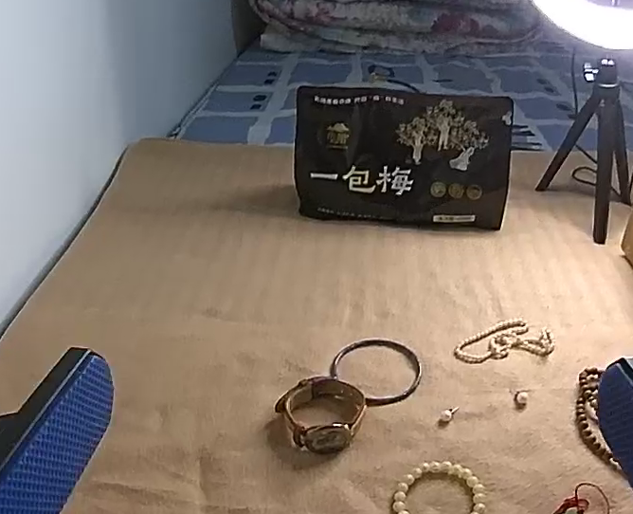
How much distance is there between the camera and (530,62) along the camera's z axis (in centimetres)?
127.3

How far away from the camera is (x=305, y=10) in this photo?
126.1 cm

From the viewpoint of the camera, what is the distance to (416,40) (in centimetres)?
129.8

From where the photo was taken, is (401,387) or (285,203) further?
(285,203)

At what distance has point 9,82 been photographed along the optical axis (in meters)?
0.486

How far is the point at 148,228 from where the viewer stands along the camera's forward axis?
63.8 centimetres

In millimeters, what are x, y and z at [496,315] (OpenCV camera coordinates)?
(161, 55, 509)

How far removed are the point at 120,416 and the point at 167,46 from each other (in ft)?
2.199

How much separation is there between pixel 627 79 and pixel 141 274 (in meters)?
1.204

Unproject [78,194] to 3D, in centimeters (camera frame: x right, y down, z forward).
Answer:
(-28.1, -6.8, 64.6)

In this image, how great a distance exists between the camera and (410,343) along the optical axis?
1.589ft

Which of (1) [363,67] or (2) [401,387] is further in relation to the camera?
(1) [363,67]

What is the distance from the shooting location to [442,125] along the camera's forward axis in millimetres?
596

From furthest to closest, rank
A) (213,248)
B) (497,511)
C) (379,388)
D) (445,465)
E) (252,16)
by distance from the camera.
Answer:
(252,16)
(213,248)
(379,388)
(445,465)
(497,511)

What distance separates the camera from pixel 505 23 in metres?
1.267

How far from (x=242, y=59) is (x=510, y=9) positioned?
2.135ft

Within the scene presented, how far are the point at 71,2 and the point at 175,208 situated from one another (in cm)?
27.2

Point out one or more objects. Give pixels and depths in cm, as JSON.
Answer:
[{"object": "watch", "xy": [319, 415], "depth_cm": 42.2}]
